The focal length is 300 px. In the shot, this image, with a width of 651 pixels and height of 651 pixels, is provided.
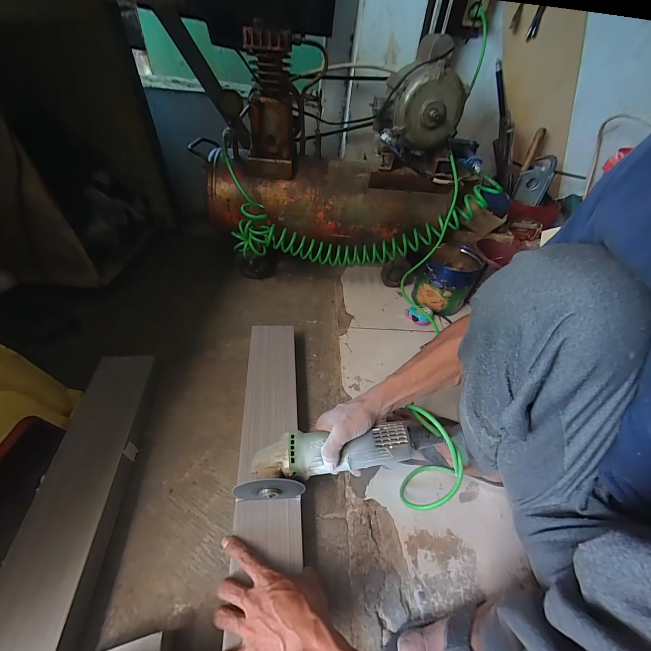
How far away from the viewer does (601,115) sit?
929 mm

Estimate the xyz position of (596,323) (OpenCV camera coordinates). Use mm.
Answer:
(188, -1, 206)

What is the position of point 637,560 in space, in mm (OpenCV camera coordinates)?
(162, 122, 154)

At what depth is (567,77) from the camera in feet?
3.071

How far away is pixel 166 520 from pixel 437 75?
0.959 meters

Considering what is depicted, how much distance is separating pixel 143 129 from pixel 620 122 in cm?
143.8

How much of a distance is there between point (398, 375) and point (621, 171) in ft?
1.041

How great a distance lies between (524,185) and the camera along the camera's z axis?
913 millimetres

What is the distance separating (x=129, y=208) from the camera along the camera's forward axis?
31.00 inches

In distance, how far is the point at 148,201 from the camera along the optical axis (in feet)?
2.867

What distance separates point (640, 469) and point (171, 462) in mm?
629

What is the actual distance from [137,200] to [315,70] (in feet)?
1.947

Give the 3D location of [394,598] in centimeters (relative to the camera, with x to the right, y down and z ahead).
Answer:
(10.0, 39.7, 43.1)

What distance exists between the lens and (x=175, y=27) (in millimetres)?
638

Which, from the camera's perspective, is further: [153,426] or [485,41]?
[485,41]

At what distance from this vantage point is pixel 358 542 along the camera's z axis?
1.566 feet

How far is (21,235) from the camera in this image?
604mm

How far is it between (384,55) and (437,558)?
1111 mm

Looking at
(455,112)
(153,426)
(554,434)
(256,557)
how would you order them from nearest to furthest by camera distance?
(554,434), (256,557), (153,426), (455,112)

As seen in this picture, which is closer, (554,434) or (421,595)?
(554,434)

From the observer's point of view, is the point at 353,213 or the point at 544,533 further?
the point at 353,213

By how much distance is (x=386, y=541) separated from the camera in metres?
0.485

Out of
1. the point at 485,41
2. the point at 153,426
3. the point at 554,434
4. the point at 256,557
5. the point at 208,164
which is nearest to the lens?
the point at 554,434
